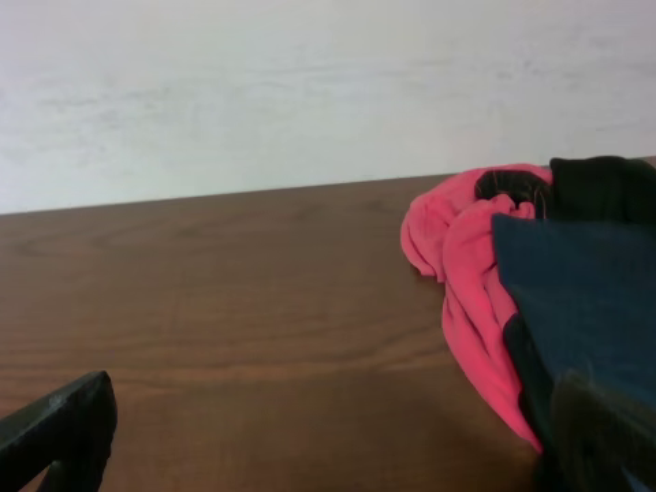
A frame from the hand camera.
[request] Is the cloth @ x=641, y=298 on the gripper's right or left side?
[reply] right
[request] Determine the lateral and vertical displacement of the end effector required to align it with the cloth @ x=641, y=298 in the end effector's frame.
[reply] 23 cm right, then 10 cm down
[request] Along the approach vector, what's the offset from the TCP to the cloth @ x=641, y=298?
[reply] 21 cm
